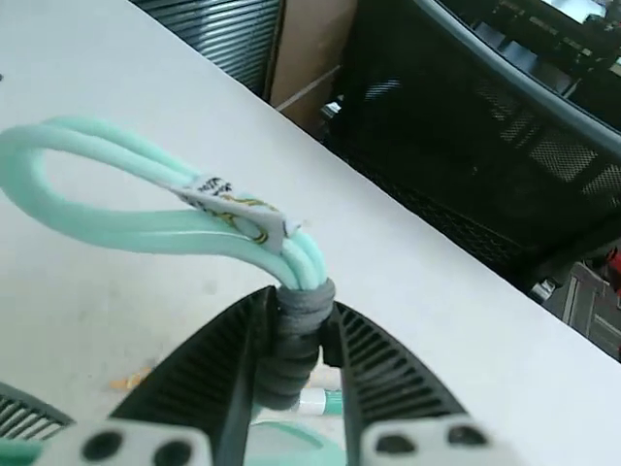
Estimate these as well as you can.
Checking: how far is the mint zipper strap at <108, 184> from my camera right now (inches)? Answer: about 16.5 inches
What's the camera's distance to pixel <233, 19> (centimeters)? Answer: about 114.6 centimeters
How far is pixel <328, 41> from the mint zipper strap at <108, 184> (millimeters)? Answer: about 1281 millimeters
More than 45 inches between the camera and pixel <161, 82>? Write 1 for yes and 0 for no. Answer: 0
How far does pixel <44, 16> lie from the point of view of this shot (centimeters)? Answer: about 52.9 centimeters
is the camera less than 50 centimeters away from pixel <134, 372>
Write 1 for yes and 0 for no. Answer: 1
